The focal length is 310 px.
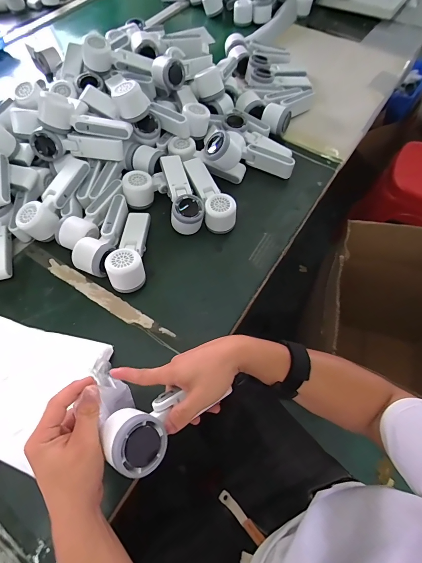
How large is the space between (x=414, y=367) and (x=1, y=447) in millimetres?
1181

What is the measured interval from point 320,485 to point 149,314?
392 millimetres

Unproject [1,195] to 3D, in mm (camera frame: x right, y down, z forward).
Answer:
(-368, -151, 543)

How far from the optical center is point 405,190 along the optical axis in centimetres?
99.7

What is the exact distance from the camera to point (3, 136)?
0.576 m

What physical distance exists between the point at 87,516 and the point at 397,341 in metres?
1.098

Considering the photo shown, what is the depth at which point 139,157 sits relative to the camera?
24.81 inches

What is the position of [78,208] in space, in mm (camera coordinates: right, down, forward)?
(-252, -140, 591)

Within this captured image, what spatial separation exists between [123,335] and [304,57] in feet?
3.106

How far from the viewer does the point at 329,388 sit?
0.389 meters

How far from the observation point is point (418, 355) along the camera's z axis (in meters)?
1.044

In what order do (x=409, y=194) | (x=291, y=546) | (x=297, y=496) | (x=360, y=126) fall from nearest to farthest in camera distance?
(x=291, y=546) < (x=297, y=496) < (x=360, y=126) < (x=409, y=194)

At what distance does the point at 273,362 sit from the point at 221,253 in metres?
0.252

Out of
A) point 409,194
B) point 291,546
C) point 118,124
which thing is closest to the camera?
point 291,546

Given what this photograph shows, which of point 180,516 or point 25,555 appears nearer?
point 25,555

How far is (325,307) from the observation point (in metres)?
0.751

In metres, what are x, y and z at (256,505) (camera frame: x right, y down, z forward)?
(0.078, 0.380, 0.526)

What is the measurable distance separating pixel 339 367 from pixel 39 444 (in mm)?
344

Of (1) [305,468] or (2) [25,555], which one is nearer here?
(2) [25,555]

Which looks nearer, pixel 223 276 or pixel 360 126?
pixel 223 276

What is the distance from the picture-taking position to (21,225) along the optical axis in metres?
0.535

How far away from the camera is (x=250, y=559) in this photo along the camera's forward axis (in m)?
0.453

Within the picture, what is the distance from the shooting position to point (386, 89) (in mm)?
765
